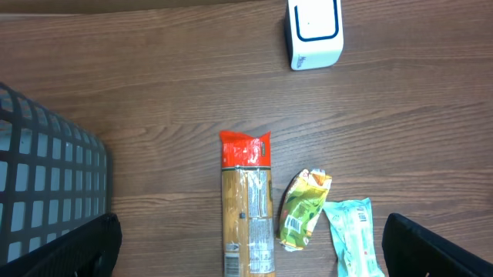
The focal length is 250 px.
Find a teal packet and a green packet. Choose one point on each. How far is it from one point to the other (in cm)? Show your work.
Teal packet: at (348, 212), depth: about 41.6 cm
Green packet: at (309, 188), depth: about 40.6 cm
Difference across the image: about 8.1 cm
Depth difference = 41.6 - 40.6 = 1.0 cm
Total distance = sqrt(difference across the image^2 + depth difference^2) = sqrt(8.1^2 + 1.0^2) = 8.2 cm
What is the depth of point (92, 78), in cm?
49.1
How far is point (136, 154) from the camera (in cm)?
45.9
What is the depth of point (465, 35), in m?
0.496
